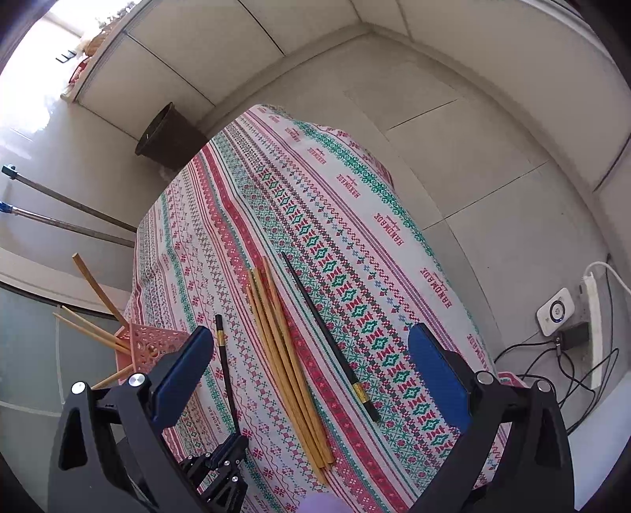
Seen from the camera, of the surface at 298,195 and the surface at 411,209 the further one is the surface at 411,209.
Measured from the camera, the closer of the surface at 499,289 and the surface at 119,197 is the surface at 499,289.
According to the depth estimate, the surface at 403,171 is 0.52 metres from the camera.
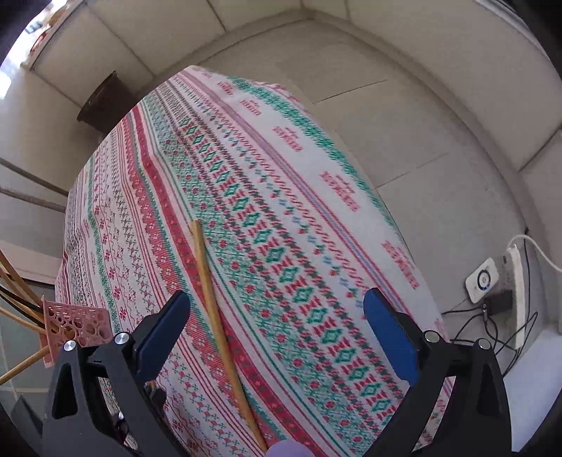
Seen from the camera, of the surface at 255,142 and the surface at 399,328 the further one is the surface at 255,142.
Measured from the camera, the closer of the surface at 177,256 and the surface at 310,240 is the surface at 310,240.
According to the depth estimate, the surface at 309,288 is 0.15 metres from the camera.
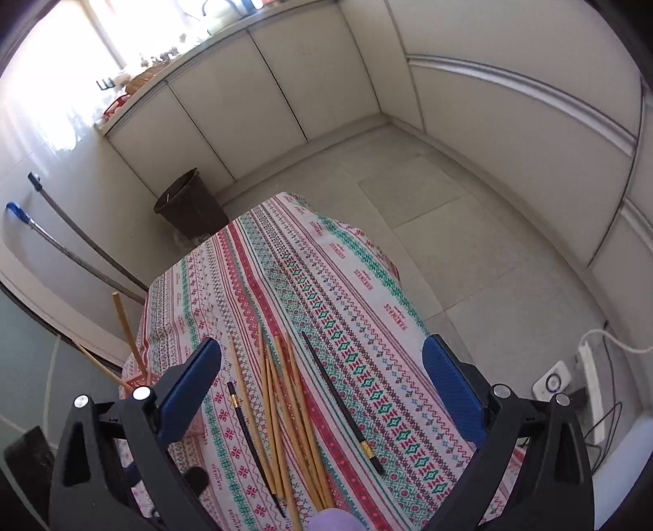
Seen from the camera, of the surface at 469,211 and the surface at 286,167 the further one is the surface at 286,167.
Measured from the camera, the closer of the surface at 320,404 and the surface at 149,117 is the surface at 320,404.
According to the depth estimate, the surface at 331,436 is 0.23 metres from the camera.
